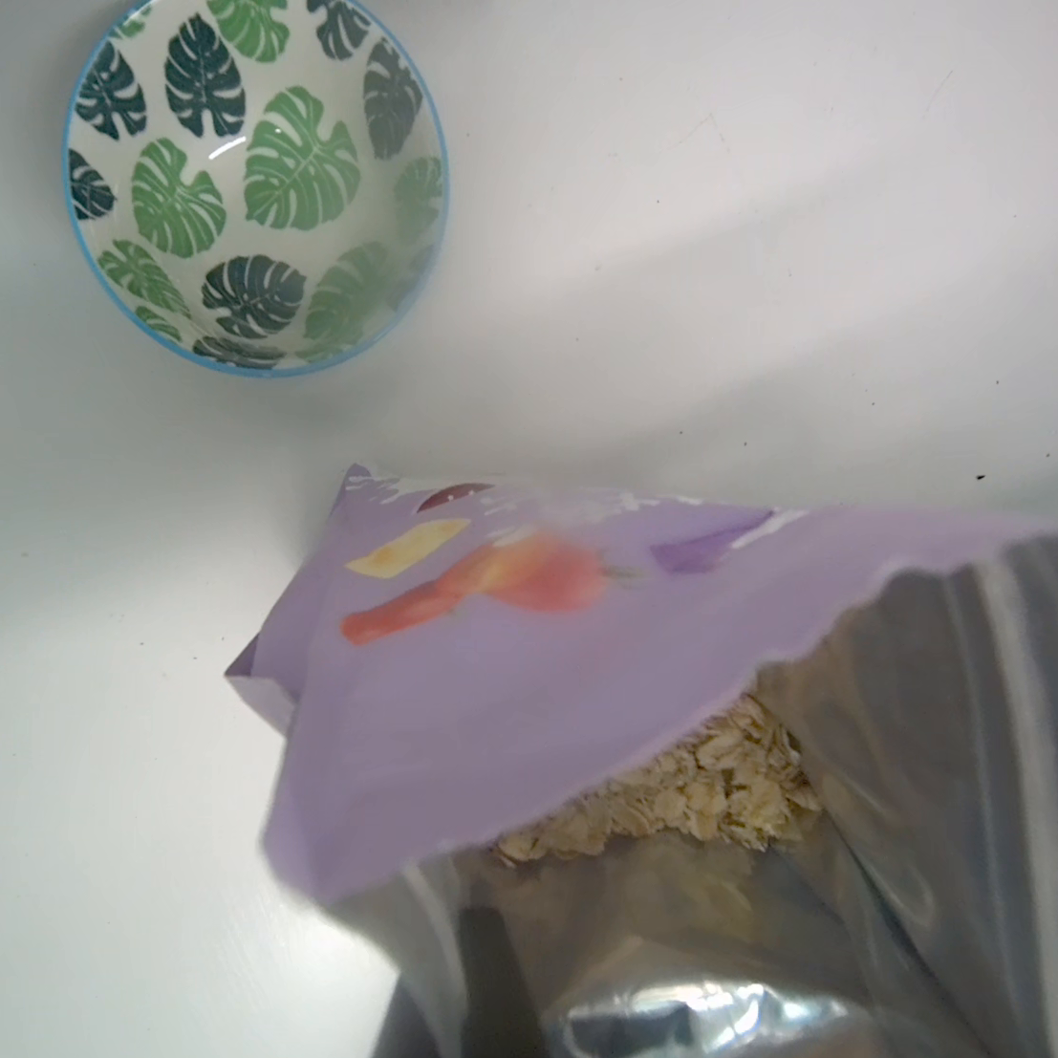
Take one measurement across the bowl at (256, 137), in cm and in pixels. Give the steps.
True size: about 12.2 cm
Edges: (66, 188), (446, 188)
Apparent size = 446 - 66 = 380 px
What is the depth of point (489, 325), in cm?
27.1
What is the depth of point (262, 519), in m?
0.265
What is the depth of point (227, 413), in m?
0.262
